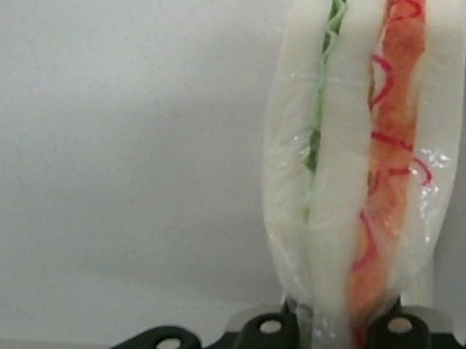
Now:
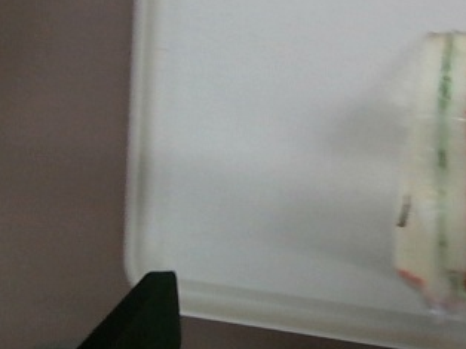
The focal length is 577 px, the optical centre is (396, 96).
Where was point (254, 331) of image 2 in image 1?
out of view
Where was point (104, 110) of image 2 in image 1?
out of view
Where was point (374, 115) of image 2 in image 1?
[246, 68]
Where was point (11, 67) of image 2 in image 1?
out of view
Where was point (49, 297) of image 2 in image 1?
out of view
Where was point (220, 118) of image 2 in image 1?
out of view
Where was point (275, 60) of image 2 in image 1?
out of view
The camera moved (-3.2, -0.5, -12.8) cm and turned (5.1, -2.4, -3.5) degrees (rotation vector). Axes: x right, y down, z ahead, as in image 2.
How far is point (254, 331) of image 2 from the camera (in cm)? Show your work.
Same point in image 1: out of view, so can't triangulate
Depth ≈ 36.6 cm
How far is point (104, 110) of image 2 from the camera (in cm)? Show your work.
Same point in image 1: out of view, so can't triangulate
Depth ≈ 34.6 cm
